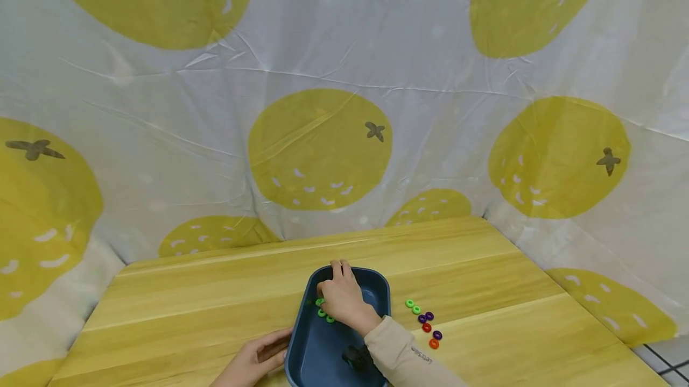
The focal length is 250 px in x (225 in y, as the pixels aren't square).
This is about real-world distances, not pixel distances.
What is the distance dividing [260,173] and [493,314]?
0.601m

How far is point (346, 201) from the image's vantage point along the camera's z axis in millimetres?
668

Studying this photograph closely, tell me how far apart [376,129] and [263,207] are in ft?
1.098

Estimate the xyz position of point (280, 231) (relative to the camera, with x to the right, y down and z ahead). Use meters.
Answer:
(-0.189, 0.110, 0.670)

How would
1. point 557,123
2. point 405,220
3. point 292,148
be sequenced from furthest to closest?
1. point 405,220
2. point 557,123
3. point 292,148

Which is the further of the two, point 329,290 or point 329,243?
point 329,243

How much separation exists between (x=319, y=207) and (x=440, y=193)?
35.8cm

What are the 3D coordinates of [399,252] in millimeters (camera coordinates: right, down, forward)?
(130, 177, 689)

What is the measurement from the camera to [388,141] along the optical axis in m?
0.594

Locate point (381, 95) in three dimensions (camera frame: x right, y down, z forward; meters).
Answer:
(0.060, -0.227, 0.526)

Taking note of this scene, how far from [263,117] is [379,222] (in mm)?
451

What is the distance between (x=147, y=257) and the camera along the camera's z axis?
61.2 centimetres

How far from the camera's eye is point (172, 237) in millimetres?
598

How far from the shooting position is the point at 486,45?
1.724 ft

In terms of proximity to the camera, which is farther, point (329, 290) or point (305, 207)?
point (305, 207)

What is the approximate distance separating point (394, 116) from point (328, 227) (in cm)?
36.3

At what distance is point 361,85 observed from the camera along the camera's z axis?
19.49 inches

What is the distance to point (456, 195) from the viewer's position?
762 mm

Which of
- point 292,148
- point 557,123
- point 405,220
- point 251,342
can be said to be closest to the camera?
point 251,342

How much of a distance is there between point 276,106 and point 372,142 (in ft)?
0.732

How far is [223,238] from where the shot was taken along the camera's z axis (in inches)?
24.82

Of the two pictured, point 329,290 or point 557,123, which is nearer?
point 329,290

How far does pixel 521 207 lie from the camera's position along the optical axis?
0.709 meters
